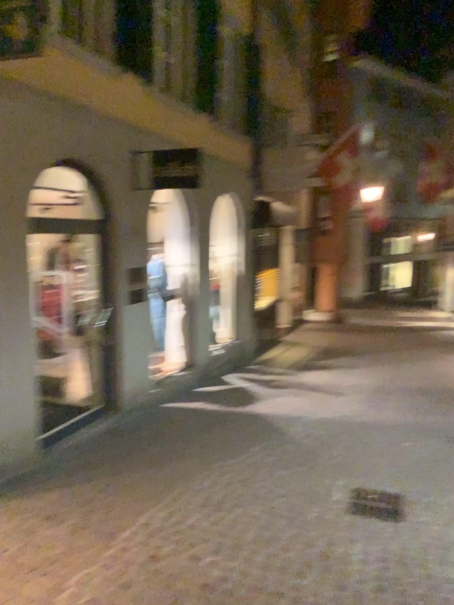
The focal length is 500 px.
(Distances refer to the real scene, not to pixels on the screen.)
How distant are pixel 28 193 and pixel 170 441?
263 cm

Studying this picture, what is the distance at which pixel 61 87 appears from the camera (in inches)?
165

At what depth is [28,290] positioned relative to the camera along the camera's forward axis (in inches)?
159

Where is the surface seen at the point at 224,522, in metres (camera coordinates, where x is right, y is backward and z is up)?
(-0.01, -3.36, -1.51)

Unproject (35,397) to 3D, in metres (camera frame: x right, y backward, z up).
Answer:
(-1.61, -4.23, -0.85)

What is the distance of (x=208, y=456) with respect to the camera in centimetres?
459

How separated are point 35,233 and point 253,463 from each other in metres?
2.76

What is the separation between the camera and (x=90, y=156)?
4836mm

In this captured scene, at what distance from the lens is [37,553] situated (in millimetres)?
2883

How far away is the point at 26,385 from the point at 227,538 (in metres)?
2.02

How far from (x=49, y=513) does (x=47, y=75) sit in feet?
10.9

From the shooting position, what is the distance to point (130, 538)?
3.09 metres

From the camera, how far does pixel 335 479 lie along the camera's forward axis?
13.7 ft

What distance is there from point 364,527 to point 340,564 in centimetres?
54

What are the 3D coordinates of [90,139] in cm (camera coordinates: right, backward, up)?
(-129, -477, 149)

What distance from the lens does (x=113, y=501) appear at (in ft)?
11.8

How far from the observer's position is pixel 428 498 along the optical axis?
3.84m
